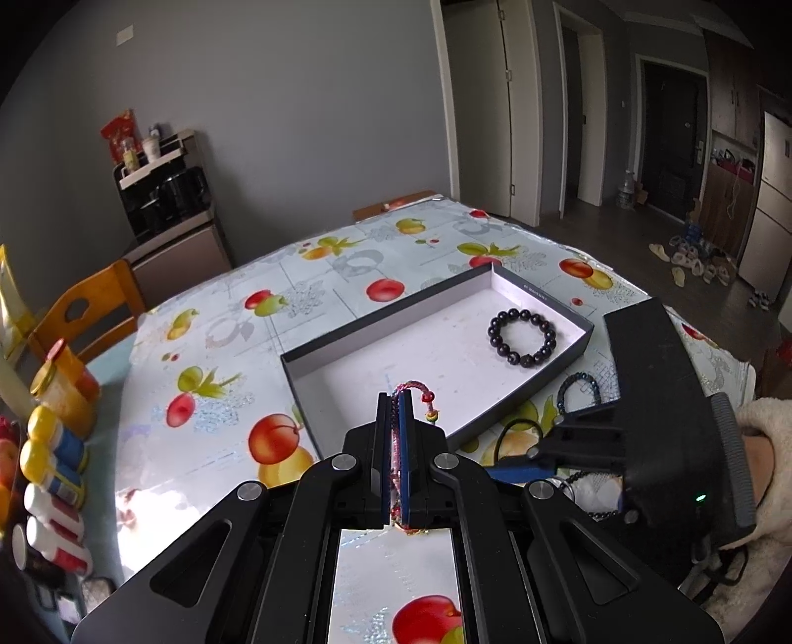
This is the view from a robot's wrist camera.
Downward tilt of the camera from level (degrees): 40
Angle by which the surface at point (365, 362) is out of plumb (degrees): 89
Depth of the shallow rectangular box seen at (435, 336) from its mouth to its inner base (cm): 3.4
